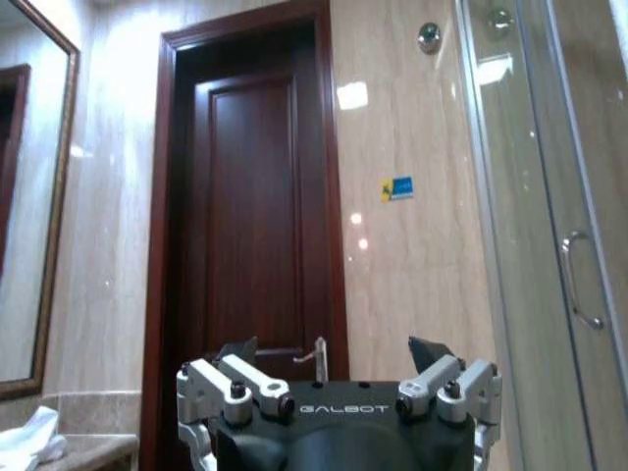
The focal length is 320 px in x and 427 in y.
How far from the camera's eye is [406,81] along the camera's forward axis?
1256 mm

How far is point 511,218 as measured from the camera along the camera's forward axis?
106.6 centimetres

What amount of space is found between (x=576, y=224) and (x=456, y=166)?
0.531 metres

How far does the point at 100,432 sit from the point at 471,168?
5.150 feet

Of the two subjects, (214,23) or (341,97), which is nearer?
(341,97)

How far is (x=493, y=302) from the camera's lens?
3.451 feet

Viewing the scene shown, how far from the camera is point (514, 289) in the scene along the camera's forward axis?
1.034 metres

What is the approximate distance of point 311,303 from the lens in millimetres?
1250

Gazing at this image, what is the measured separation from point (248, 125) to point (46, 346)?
3.384ft

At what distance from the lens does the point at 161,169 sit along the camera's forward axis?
4.355 ft

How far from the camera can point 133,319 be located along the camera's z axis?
125.9cm

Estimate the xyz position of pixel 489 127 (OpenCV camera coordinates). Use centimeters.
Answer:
(61.0, -30.1, 112.7)

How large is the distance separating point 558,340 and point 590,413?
33.7 centimetres

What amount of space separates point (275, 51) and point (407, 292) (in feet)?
3.316

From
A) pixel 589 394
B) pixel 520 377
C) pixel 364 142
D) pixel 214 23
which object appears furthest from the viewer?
pixel 214 23

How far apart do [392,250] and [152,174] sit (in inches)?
40.69

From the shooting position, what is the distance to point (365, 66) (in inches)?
51.18

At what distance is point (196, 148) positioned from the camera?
145.7cm

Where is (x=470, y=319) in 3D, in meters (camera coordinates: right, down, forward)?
(0.514, 0.203, 1.065)

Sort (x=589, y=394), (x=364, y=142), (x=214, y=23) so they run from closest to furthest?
1. (x=589, y=394)
2. (x=364, y=142)
3. (x=214, y=23)

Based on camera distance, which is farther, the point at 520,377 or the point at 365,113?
the point at 365,113

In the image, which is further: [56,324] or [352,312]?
[56,324]

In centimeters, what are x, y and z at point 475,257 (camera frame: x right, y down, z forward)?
(54.6, 4.8, 109.8)
